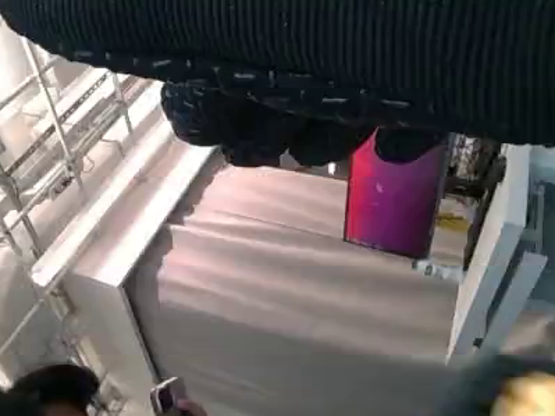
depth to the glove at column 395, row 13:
6.7 centimetres
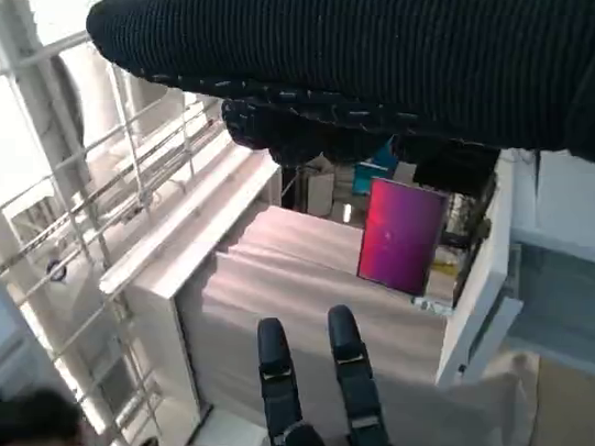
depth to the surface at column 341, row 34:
6.3 centimetres
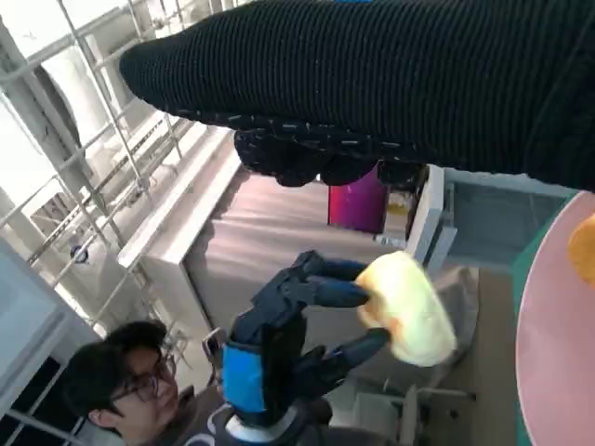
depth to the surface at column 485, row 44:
6.3 centimetres
